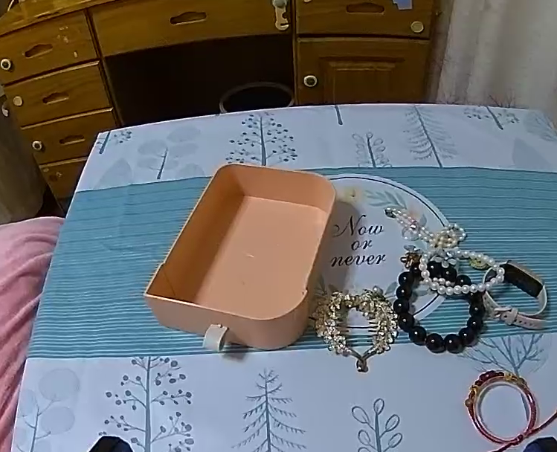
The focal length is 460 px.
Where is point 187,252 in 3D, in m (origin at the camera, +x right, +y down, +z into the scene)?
(-0.085, 0.023, 0.425)

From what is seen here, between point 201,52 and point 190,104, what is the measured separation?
0.241 meters

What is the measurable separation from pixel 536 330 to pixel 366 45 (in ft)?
2.926

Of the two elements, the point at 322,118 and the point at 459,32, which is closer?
the point at 322,118

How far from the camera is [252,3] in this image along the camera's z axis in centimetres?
99.6

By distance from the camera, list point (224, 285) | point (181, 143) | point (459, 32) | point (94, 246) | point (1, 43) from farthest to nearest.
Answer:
point (1, 43) > point (459, 32) > point (181, 143) > point (94, 246) > point (224, 285)

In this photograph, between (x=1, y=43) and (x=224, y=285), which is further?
(x=1, y=43)

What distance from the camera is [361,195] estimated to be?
1.622 feet

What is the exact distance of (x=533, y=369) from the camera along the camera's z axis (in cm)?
33.7

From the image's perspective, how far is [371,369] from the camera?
35.5cm

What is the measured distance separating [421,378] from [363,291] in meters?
0.094

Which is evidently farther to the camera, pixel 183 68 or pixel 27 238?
pixel 183 68

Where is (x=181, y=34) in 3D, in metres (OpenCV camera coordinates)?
(-0.245, -0.481, 1.054)

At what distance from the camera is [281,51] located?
1175 millimetres

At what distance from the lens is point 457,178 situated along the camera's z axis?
508 millimetres

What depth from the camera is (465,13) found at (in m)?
0.835

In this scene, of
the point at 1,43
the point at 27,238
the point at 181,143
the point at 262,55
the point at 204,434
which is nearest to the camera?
the point at 204,434

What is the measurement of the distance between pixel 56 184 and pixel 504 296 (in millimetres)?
1398

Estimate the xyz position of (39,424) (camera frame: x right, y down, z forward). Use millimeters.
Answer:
(-220, 165, 342)

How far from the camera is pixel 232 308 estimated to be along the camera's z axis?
1.333 ft

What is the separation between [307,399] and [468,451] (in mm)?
136

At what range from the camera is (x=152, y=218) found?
49.8 centimetres

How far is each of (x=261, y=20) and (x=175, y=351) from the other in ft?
2.908
